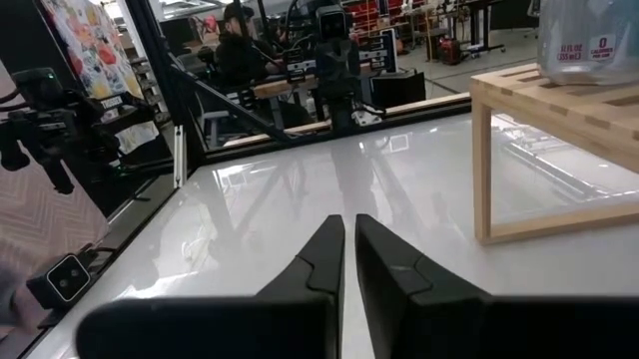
1. What depth does the camera see pixel [59, 283] at, in cm?
36.7 cm.
2. Camera-wise, pixel [219, 132] or pixel [611, 264], which is closer?
Pixel [611, 264].
3. How far are pixel [571, 160] and pixel [249, 257] from each other, in cm?
45.3 cm.
4. How far from pixel [51, 338] is pixel [37, 271], in cm?
7.8 cm.
5. Which is farther from the spot the photo was taken from, pixel [37, 271] or pixel [571, 160]?
Pixel [571, 160].
6. distance camera pixel [51, 338]
Measure in cm.
33.9 cm.
